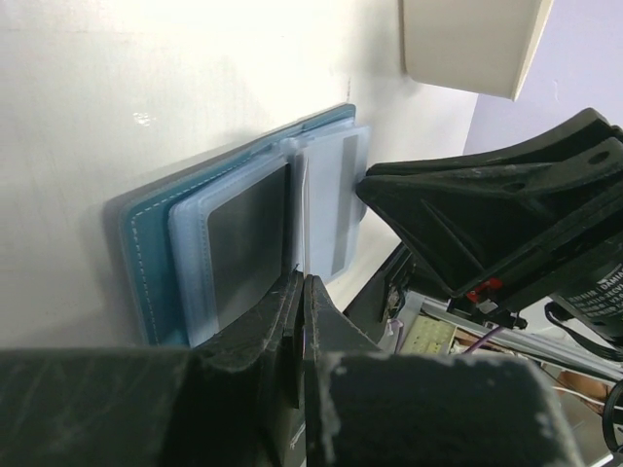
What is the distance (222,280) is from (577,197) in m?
0.156

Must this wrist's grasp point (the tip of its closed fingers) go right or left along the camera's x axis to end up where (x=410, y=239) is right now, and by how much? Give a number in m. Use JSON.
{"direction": "right", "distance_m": 0.058}

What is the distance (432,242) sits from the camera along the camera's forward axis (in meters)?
0.211

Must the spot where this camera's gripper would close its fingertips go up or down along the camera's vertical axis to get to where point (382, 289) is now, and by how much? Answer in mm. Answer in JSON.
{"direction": "down", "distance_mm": 44}

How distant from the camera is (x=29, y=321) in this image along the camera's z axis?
0.097m

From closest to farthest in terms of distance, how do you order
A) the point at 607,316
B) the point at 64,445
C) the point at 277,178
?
the point at 64,445 < the point at 277,178 < the point at 607,316

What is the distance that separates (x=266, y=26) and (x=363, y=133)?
0.084 meters

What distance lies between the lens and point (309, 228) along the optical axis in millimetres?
191

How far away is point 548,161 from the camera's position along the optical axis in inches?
7.51

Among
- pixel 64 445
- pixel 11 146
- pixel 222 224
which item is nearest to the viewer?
pixel 64 445

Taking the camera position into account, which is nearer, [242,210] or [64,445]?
[64,445]

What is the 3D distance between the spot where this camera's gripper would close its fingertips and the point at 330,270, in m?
0.079

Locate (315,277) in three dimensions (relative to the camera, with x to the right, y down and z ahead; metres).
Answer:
(0.000, 0.014, 0.131)

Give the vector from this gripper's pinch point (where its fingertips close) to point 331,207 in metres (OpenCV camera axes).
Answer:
(0.013, -0.032, 0.055)

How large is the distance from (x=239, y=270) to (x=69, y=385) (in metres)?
0.117

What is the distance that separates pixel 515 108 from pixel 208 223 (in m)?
0.684

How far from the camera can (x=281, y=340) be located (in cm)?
8.3

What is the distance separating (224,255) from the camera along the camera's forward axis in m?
0.136

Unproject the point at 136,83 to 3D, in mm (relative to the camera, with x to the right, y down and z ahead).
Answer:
(-49, -42, 103)

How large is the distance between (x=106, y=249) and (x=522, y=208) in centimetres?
17.4

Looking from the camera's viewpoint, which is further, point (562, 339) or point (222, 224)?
point (562, 339)

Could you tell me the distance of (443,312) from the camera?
2.645 ft

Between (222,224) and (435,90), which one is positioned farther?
(435,90)

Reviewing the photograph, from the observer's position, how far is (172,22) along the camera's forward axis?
4.19 inches

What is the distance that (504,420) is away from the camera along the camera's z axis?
0.100 ft

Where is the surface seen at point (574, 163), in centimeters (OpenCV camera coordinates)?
(11.4, -3.2, 16.6)

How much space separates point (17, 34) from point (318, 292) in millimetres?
94
